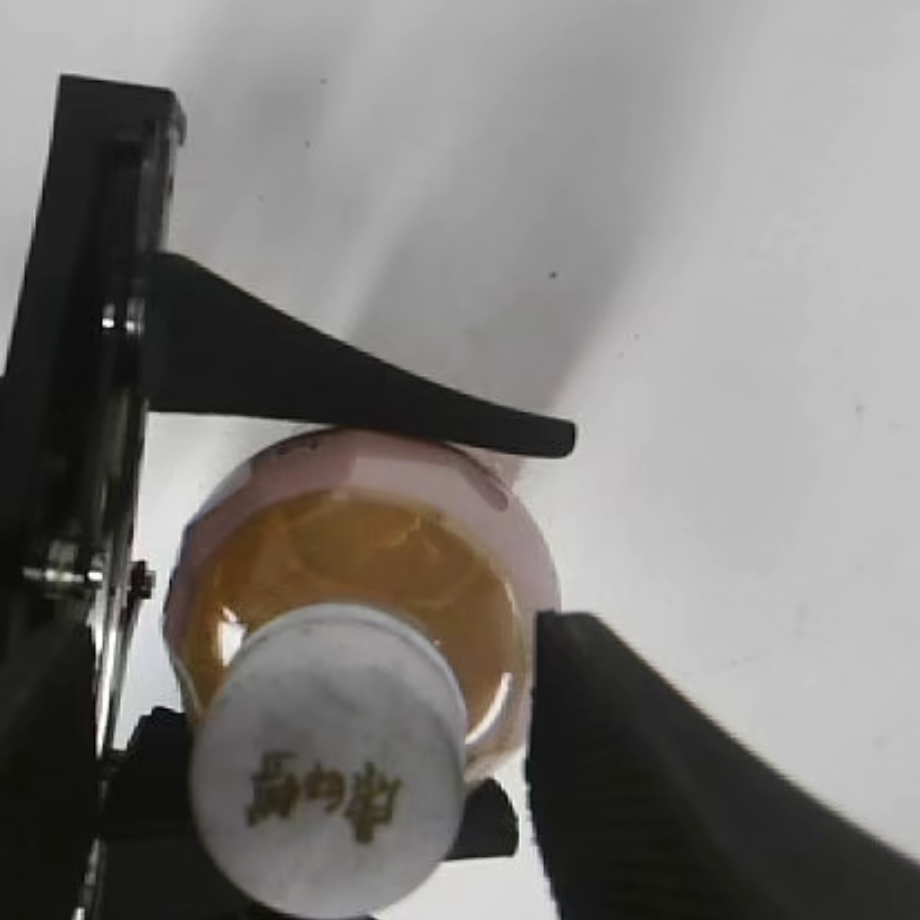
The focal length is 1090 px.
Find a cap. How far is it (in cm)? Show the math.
Pixel: (328, 751)
Edge pixels: (327, 604), (327, 918)
Apparent size = 918 - 604 = 314 px
True size ≈ 3.4 cm
Depth = focal length × true size / apparent size = 1090 × 3.4 / 314 = 11.8 cm
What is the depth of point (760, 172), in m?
0.306
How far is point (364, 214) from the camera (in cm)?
32.3
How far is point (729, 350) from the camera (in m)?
0.315
